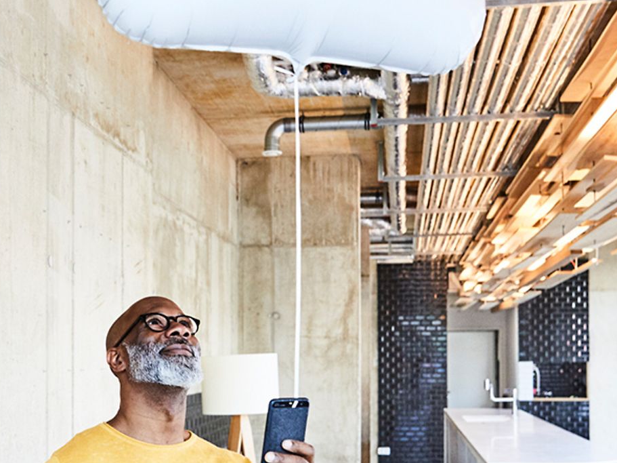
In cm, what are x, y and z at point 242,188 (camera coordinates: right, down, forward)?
(-65, -42, 980)

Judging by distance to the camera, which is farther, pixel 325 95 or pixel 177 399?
pixel 325 95

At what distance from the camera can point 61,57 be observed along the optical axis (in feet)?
14.2

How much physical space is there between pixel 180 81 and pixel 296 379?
5.34 metres

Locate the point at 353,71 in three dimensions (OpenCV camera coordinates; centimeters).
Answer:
(29, -104, 655)

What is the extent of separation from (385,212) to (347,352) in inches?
103

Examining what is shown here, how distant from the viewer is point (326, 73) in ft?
21.4

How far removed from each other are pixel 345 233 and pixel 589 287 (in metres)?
9.74

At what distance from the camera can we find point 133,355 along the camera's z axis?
7.65ft

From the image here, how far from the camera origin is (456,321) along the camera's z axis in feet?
72.5

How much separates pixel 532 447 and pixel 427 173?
243cm

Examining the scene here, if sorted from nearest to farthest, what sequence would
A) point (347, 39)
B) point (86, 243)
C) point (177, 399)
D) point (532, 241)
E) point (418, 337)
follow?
point (347, 39) < point (177, 399) < point (86, 243) < point (532, 241) < point (418, 337)

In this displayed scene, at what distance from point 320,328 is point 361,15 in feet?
26.1

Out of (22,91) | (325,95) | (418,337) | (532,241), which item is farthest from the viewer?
(418,337)

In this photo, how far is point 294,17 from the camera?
5.87 ft

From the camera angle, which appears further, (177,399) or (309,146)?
(309,146)

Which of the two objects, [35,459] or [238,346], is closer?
[35,459]

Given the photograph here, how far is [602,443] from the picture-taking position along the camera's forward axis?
17455mm

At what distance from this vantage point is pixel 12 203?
3728 mm

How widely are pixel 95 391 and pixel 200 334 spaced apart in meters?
3.15

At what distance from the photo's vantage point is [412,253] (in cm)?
1704

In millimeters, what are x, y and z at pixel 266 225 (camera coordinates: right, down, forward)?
(-406, -59, 9743)

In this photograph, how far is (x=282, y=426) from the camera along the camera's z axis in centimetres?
192
